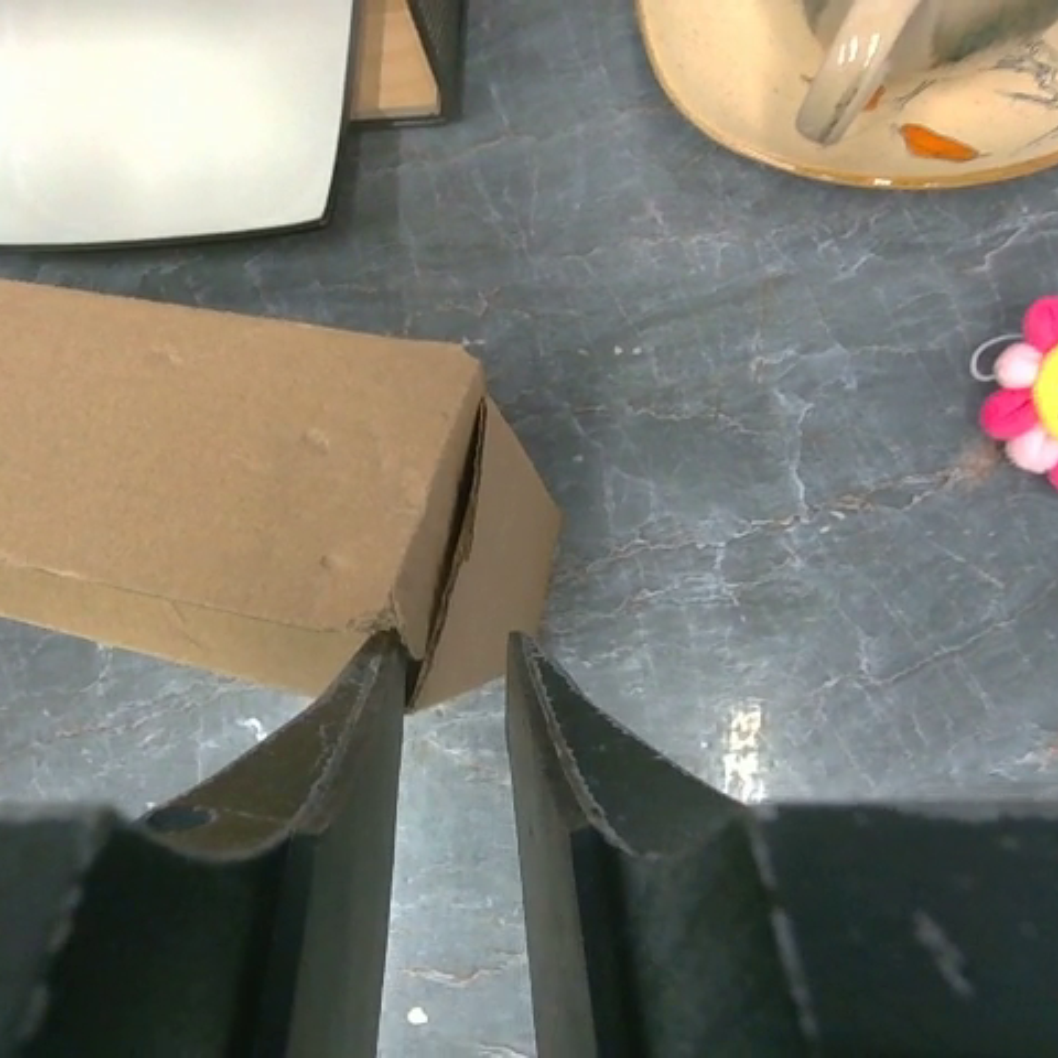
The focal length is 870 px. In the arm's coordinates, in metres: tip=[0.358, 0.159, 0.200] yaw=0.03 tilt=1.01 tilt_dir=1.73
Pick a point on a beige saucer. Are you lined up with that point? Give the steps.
Beige saucer: pixel (1021, 109)
Going straight down, the gripper lands at: (559, 648)
Gap right in the image ≈ 0.170 m
Gap up in the image ≈ 0.188 m
Image right, in the arm's axes = (cos(yaw), sin(yaw)) = (cos(0.03), sin(0.03)) = (1.000, 0.030)
Image up, in the arm's axes = (-sin(yaw), cos(yaw)) = (-0.030, 1.000)
Move = gap right × image right + gap up × image up = 0.170 × (1.000, 0.030) + 0.188 × (-0.030, 1.000) = (0.164, 0.193) m
Goal = tip + move = (0.358, 0.159) + (0.164, 0.193) = (0.522, 0.352) m
Distance to move = √(0.164² + 0.193²) = 0.253 m
Lined up (within 0.02 m)? 0.253 ≥ 0.02, so no
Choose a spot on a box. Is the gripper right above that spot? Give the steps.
Box: pixel (212, 490)
Going straight down, the gripper lands at: (559, 648)
Gap right in the image ≈ -0.046 m
Gap up in the image ≈ 0.030 m
Image right, in the arm's axes = (cos(yaw), sin(yaw)) = (cos(0.03), sin(0.03)) = (1.000, 0.030)
Image up, in the arm's axes = (-sin(yaw), cos(yaw)) = (-0.030, 1.000)
Move = gap right × image right + gap up × image up = -0.046 × (1.000, 0.030) + 0.030 × (-0.030, 1.000) = (-0.047, 0.029) m
Goal = tip + move = (0.358, 0.159) + (-0.047, 0.029) = (0.311, 0.188) m
Distance to move = √((-0.047)² + 0.029²) = 0.055 m
Lined up (within 0.02 m)? 0.055 ≥ 0.02, so no
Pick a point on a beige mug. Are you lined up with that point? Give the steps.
Beige mug: pixel (873, 38)
Going straight down, the gripper lands at: (559, 648)
Gap right in the image ≈ 0.103 m
Gap up in the image ≈ 0.173 m
Image right, in the arm's axes = (cos(yaw), sin(yaw)) = (cos(0.03), sin(0.03)) = (1.000, 0.030)
Image up, in the arm's axes = (-sin(yaw), cos(yaw)) = (-0.030, 1.000)
Move = gap right × image right + gap up × image up = 0.103 × (1.000, 0.030) + 0.173 × (-0.030, 1.000) = (0.098, 0.176) m
Goal = tip + move = (0.358, 0.159) + (0.098, 0.176) = (0.456, 0.335) m
Distance to move = √(0.098² + 0.176²) = 0.201 m
Lined up (within 0.02 m)? 0.201 ≥ 0.02, so no
